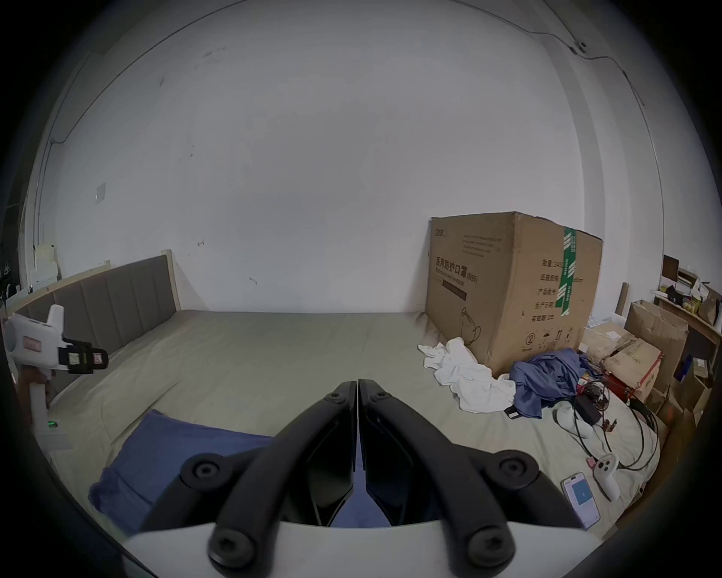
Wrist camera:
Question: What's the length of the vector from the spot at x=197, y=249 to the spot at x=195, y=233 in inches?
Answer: 3.6 inches

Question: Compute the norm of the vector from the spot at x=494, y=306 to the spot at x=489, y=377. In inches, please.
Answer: 7.9 inches

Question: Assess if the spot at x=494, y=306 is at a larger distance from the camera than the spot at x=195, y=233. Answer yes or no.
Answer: No

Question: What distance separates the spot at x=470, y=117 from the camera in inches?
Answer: 33.0 inches

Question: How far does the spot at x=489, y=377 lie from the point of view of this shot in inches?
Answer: 19.3 inches

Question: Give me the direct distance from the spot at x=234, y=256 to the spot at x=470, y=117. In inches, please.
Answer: 60.1 inches

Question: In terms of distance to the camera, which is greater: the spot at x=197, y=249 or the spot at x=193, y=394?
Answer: The spot at x=197, y=249

